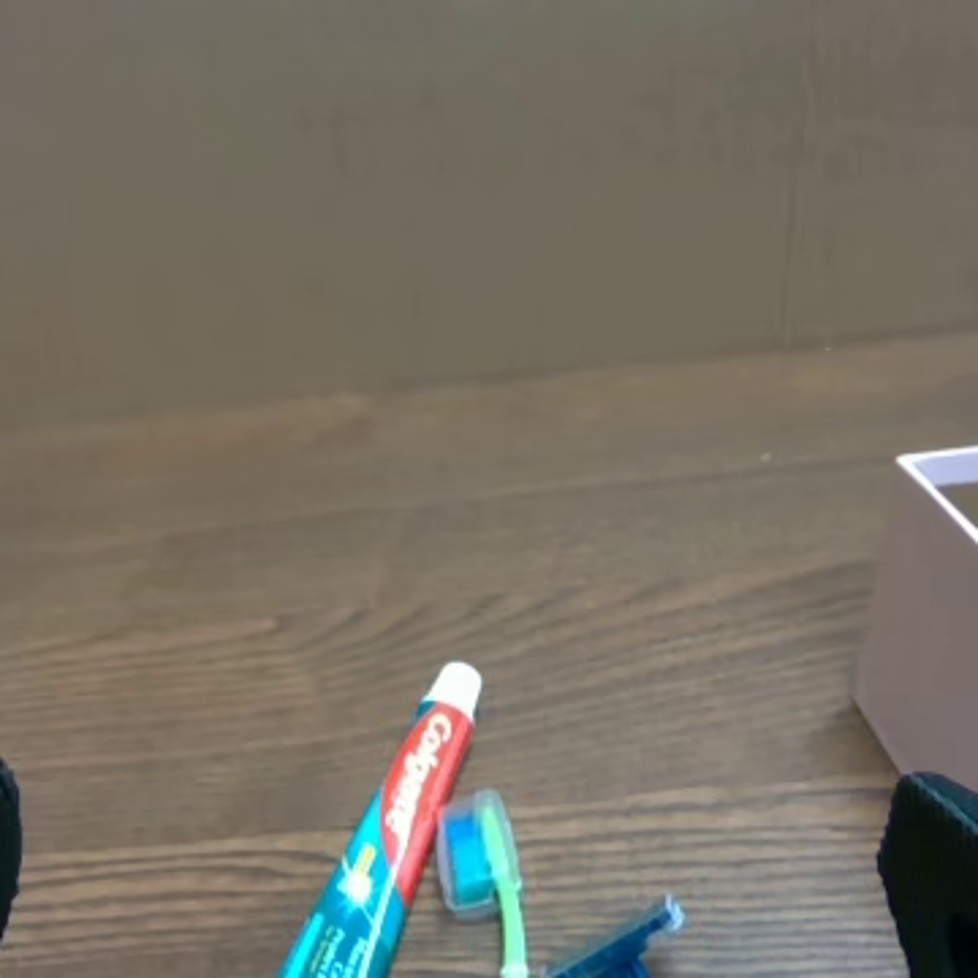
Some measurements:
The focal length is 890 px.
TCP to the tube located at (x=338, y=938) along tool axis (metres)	0.096
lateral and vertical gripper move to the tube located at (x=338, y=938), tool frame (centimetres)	left by 3.4, then down by 14.9
